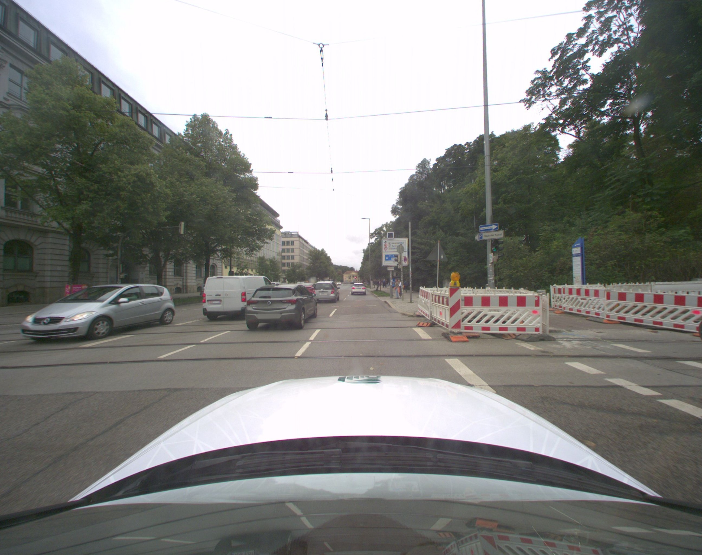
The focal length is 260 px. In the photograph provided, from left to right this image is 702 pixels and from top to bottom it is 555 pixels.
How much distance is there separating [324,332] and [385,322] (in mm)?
2538

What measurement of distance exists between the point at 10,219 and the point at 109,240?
18.7 feet

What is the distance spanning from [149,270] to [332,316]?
36114 mm

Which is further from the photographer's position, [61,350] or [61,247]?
[61,247]

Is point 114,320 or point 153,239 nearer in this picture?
point 114,320

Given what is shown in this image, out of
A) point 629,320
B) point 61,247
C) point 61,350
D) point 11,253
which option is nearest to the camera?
point 61,350

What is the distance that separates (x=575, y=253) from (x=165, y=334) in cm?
1634

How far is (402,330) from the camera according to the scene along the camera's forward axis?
25.3 ft

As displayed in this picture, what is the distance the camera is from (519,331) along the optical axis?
637 centimetres

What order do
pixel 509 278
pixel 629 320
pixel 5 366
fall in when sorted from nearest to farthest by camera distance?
pixel 5 366 < pixel 629 320 < pixel 509 278

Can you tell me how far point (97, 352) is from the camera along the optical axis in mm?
5773

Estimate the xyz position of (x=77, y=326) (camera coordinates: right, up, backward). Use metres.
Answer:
(-7.83, -1.39, -7.39)

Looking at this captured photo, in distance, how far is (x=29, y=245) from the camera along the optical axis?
812 inches

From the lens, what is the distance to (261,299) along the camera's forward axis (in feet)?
24.7

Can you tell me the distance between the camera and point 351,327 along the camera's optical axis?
845 cm

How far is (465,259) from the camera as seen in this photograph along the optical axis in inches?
985

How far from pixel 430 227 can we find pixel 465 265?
203 inches

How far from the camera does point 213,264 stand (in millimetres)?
46417

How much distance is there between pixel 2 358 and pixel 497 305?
35.4ft

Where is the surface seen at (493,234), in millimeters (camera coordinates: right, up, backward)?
(13018, 3837, -24796)

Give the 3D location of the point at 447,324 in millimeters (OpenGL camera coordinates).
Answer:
(2438, -1264, -6980)

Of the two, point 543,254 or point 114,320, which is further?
point 543,254

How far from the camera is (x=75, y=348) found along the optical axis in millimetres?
6163
